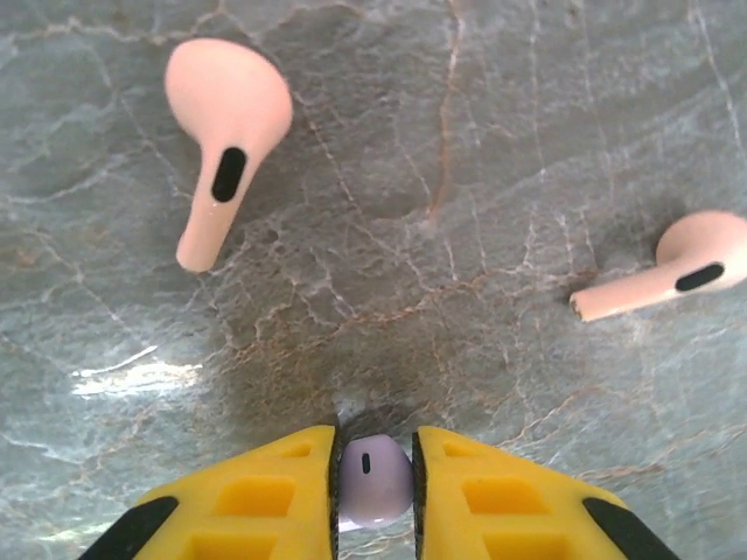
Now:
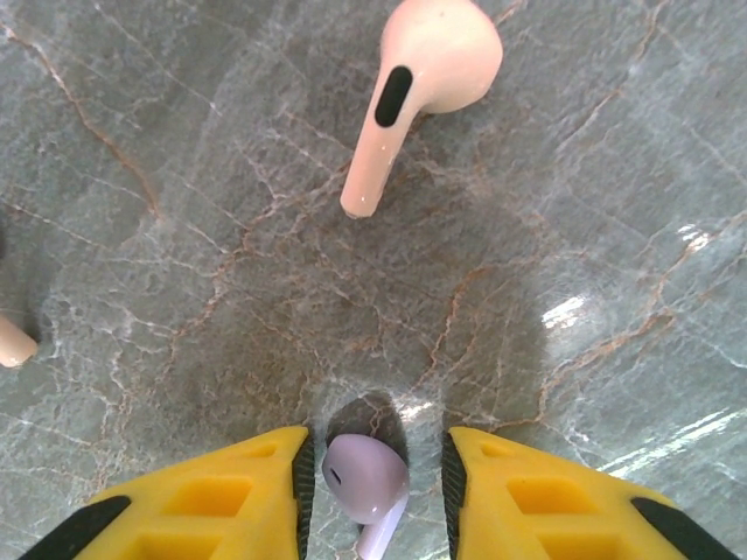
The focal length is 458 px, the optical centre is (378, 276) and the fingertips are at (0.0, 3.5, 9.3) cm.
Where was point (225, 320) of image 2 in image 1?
[406, 329]
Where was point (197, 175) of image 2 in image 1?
[487, 210]
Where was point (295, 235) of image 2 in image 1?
[513, 298]
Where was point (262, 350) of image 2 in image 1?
[412, 368]
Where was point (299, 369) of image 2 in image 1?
[427, 396]
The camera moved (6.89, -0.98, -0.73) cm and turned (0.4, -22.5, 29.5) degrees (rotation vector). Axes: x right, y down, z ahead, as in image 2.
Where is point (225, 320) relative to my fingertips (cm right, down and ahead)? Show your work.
Match in image 1: (406, 329)
Lens distortion: small
Corrected for the turn = (406, 329) rotated by (-0.4, 22.5, -29.5) degrees = (620, 266)
Parallax in x = 620 - 225 = 395 px
Pixels from centre = 620 - 378 = 242 px
Depth = (focal length * move right - pixels from centre * move ahead) / parallax = (458 * 6.89 - 242 * (-0.73)) / 395 = (3155.62 - (-176.66)) / 395 = 3332.28 / 395 = 8.4 cm
Right of the camera = (x - centre x) * depth / focal length = (225 - 378) * 8.4 / 458 = -2.8 cm
Down from the camera = (y - centre y) * depth / focal length = (320 - 276) * 8.4 / 458 = 0.8 cm
From the fingertips = (right, down, depth) - fingertips = (-2.8, 0.8, 8.4) - (0.0, 3.5, 9.3) = (-2.8, -2.7, -0.9) cm
Between the fingers? no
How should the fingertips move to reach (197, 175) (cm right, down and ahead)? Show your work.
Match in image 1: (487, 210)
Lens distortion: small
Corrected for the turn = (487, 210) rotated by (-0.4, 22.5, -29.5) degrees = (640, 98)
Parallax in x = 640 - 197 = 443 px
Pixels from centre = 640 - 378 = 262 px
Depth = (focal length * move right - pixels from centre * move ahead) / parallax = (458 * 6.89 - 262 * (-0.73)) / 443 = (3155.62 - (-191.26)) / 443 = 3346.88 / 443 = 7.6 cm
Right of the camera = (x - centre x) * depth / focal length = (197 - 378) * 7.6 / 458 = -3.0 cm
Down from the camera = (y - centre y) * depth / focal length = (175 - 276) * 7.6 / 458 = -1.7 cm
From the fingertips = (right, down, depth) - fingertips = (-3.0, -1.7, 7.6) - (0.0, 3.5, 9.3) = (-3.0, -5.2, -1.7) cm
Between the fingers? no
